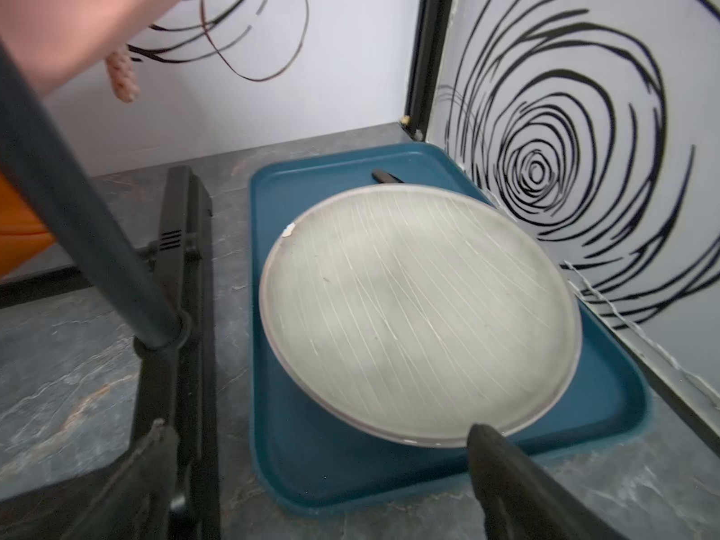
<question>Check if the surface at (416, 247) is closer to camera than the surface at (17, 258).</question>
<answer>No.</answer>
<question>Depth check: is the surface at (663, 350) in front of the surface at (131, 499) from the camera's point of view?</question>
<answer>No.</answer>
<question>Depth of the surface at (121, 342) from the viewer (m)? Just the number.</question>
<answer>0.203</answer>
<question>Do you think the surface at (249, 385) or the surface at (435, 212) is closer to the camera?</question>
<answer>surface at (249, 385)</answer>
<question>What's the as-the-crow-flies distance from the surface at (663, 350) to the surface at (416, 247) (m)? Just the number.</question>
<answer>0.187</answer>
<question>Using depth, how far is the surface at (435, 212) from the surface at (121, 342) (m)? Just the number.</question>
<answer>0.272</answer>
